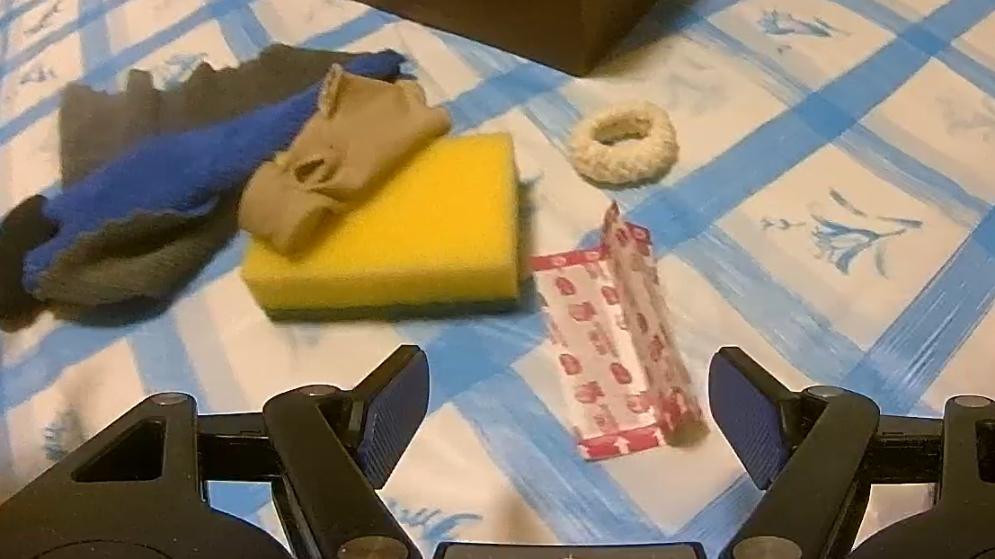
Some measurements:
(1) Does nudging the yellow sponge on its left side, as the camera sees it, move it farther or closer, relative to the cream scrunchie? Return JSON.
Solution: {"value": "closer"}
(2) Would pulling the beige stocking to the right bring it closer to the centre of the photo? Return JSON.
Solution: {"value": "yes"}
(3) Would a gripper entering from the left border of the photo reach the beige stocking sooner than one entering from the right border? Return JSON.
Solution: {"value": "yes"}
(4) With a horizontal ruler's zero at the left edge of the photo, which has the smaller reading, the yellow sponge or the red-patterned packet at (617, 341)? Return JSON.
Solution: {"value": "the yellow sponge"}
